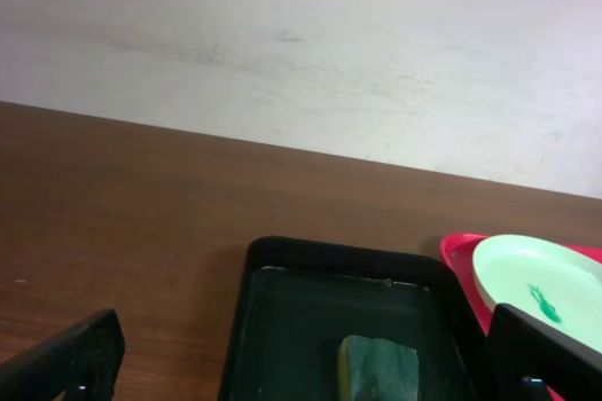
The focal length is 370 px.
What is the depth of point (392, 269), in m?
0.363
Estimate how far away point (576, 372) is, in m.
0.066
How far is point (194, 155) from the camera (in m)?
0.542
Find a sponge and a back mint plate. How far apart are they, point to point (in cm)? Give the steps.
Sponge: at (382, 367), depth ≈ 25.8 cm
Back mint plate: at (565, 298), depth ≈ 39.0 cm
Offset in the image plane ≈ 22.1 cm
Depth offset = 39.0 − 25.8 = 13.2 cm
Total distance = √(offset in the image plane² + depth offset²) = √(22.1² + 13.2²) = 25.7 cm
